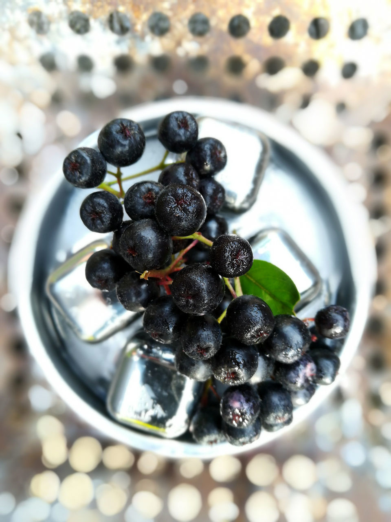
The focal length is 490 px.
the ice cube seen at (152, 390), width
Roughly 2.7cm.
Of the two, the green leaf and the ice cube seen at (152, 390), which one is farther back?
The ice cube.
Say how far the ice cube seen at (152, 390) is from the green leaf seen at (271, 286).
Roughly 6.0cm.
